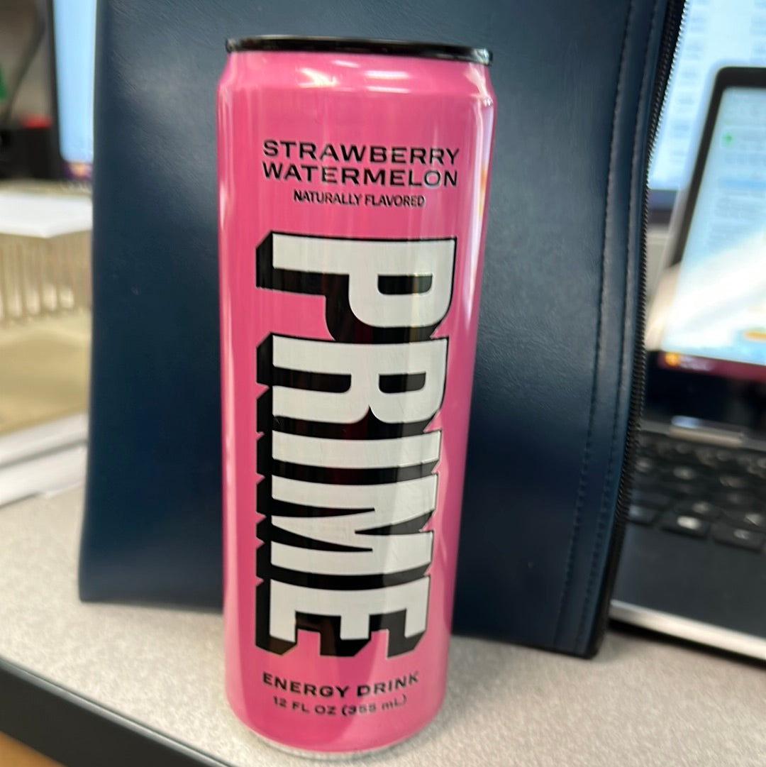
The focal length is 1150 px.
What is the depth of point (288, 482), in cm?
25.8
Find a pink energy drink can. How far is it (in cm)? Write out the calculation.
Position in the image: (347, 375)
Opposite edges: (330, 751), (357, 42)
Span in pixels = √((357 − 330)² + (751 − 42)²) = 710 px
Physical span ≈ 15.6 cm
Depth = focal length × physical span / span in pixels = 1150 × 15.6 / 710 = 25.3 cm
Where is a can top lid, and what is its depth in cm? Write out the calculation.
Position in the image: (362, 48)
Opposite edges: (226, 41), (491, 55)
Span in pixels = √((491 − 226)² + (55 − 41)²) = 265 px
Physical span ≈ 5.4 cm
Depth = focal length × physical span / span in pixels = 1150 × 5.4 / 265 = 23.4 cm
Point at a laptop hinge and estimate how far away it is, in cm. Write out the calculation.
Position in the image: (706, 432)
Opposite edges: (670, 425), (746, 439)
Span in pixels = √((746 − 670)² + (439 − 425)²) = 77 px
Physical span ≈ 3.1 cm
Depth = focal length × physical span / span in pixels = 1150 × 3.1 / 77 = 46.3 cm
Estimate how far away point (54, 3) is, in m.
0.56
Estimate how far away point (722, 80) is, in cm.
45.5
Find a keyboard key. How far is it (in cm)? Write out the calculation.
Position in the image: (684, 524)
Opposite edges: (662, 520), (708, 529)
Span in pixels = √((708 − 662)² + (529 − 520)²) = 47 px
Physical span ≈ 1.5 cm
Depth = focal length × physical span / span in pixels = 1150 × 1.5 / 47 = 36.7 cm
